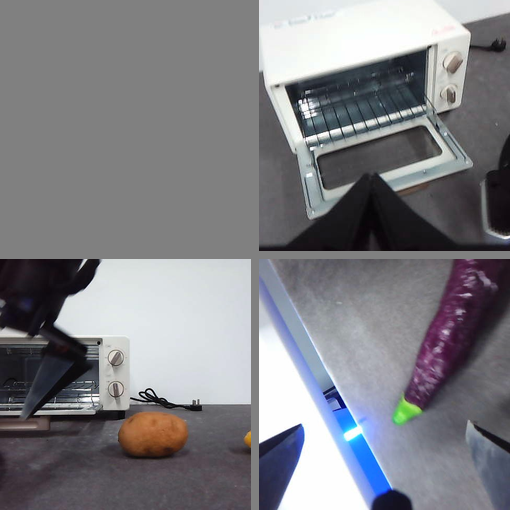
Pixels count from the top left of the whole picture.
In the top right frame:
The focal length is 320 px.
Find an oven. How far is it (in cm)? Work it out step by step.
Position in the image: (365, 26)
Edge pixels: (281, 125), (466, 69)
Size in the image = sqrt((466 - 281)^2 + (125 - 69)^2) = 193 px
Physical size ≈ 35.7 cm
Distance from the camera = focal length * physical size / size in the image = 320 * 35.7 / 193 = 59.2 cm
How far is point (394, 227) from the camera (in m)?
0.086
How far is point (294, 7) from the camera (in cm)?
81.0
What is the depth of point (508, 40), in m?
0.888
